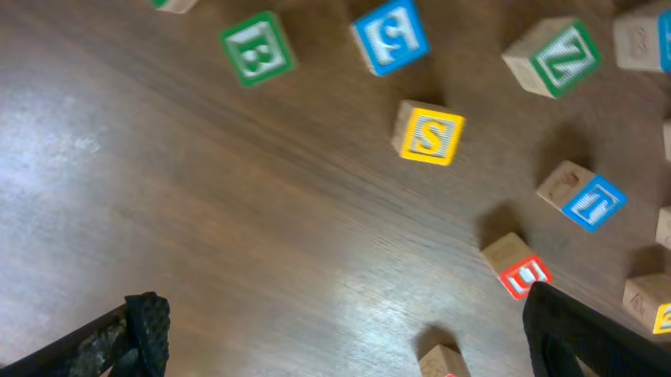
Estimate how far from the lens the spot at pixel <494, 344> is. 306 mm
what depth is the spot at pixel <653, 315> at 258 mm
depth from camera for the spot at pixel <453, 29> 201 mm
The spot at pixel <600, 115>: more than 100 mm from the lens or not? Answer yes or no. yes
